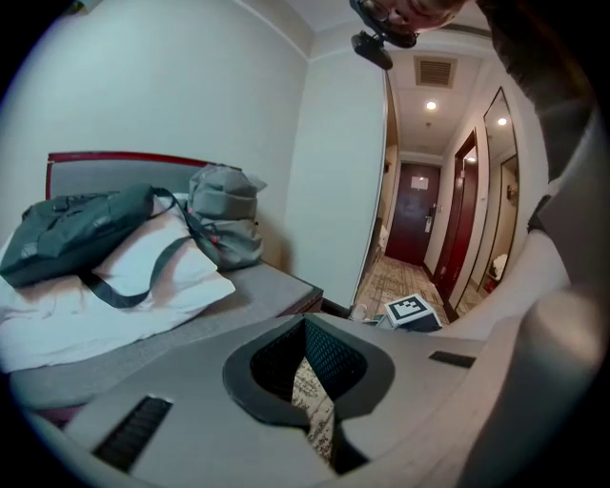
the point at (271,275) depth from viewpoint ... 0.51m
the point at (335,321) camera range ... 0.09m
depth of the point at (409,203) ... 2.40m
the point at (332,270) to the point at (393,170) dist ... 2.19m
